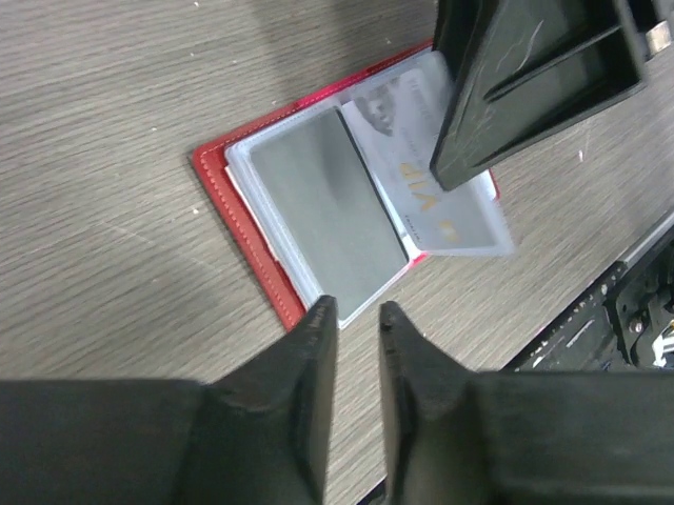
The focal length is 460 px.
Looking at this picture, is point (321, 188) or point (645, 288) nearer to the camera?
point (321, 188)

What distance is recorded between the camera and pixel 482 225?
19.5 centimetres

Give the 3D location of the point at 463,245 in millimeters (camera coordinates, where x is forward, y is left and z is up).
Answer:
(210, -60, 3)

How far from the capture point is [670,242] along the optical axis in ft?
1.275

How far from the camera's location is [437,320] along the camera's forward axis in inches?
10.43

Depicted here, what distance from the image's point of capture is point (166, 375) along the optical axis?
19.1 cm

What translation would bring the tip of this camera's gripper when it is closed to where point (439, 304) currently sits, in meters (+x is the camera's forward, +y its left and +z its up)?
(0.116, -0.055, -0.012)

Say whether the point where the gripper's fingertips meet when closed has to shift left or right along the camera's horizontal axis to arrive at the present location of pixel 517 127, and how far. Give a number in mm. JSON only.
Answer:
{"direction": "right", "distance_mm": 64}

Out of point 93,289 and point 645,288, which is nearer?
point 93,289

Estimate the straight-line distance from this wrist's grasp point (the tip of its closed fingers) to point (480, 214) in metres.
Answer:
0.078

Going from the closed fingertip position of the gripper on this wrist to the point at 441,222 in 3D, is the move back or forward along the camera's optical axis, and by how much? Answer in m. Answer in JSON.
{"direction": "forward", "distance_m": 0.063}

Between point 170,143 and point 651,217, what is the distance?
40.4 cm

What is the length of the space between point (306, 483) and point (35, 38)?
0.173 meters

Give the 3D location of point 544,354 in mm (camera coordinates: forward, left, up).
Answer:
(318, -150, -73)

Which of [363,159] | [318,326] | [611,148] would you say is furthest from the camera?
[611,148]

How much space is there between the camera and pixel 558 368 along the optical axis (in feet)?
1.082

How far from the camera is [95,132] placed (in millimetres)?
175

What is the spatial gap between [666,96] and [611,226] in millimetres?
150

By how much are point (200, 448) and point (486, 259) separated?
0.262 meters

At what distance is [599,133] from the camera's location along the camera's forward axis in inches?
13.55

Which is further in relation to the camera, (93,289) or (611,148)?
(611,148)

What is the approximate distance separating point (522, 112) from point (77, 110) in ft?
0.546

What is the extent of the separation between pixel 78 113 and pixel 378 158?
0.411 ft

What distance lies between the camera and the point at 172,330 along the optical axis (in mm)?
192

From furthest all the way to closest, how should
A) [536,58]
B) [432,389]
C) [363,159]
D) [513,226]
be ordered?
[513,226], [363,159], [536,58], [432,389]

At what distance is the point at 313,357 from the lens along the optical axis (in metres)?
0.100

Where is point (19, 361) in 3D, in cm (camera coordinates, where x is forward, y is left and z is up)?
(16.6, 11.2, -3.9)
